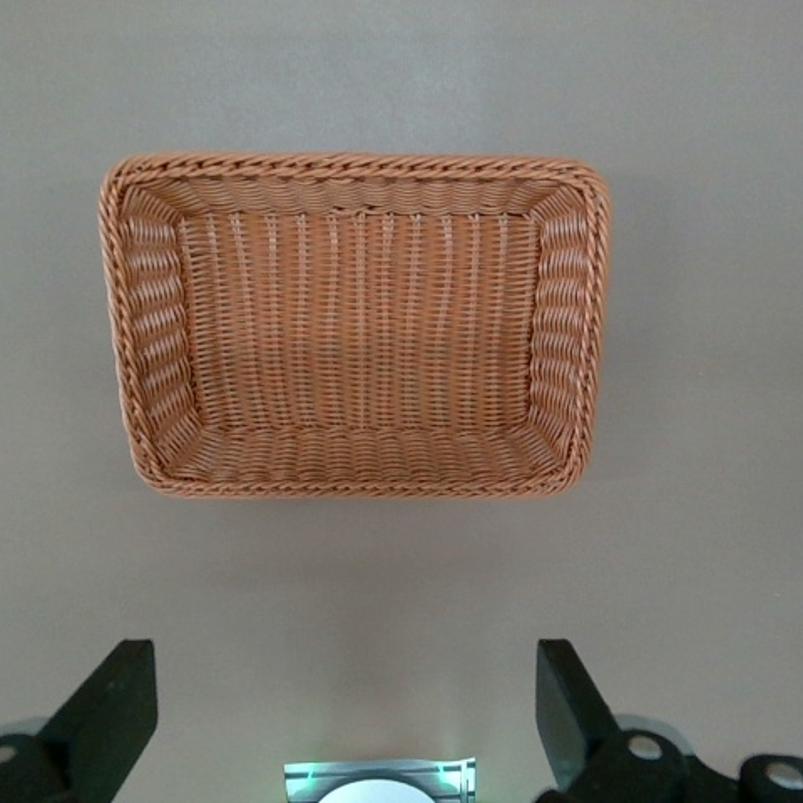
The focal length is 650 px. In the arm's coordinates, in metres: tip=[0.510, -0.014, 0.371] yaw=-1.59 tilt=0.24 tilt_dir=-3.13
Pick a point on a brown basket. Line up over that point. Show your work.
Brown basket: pixel (352, 325)
Where the gripper would land: (370, 335)
Error right in the picture ≈ -0.013 m
Error up in the picture ≈ 0.009 m
Picture right, in the arm's axes = (cos(yaw), sin(yaw)) = (cos(-1.59), sin(-1.59)) = (-0.019, -1.000)
Picture up, in the arm's axes = (-sin(yaw), cos(yaw)) = (1.000, -0.019)
Move = error right * picture right + error up * picture up = -0.013 * (-0.019, -1.000) + 0.009 * (1.000, -0.019) = (0.009, 0.013) m
New position = tip + move = (0.510, -0.014) + (0.009, 0.013) = (0.519, -0.001) m
Length of the move = sqrt(0.009^2 + 0.013^2) = 0.016 m
Lined up before the move (within 0.02 m)? 0.016 < 0.02, so yes
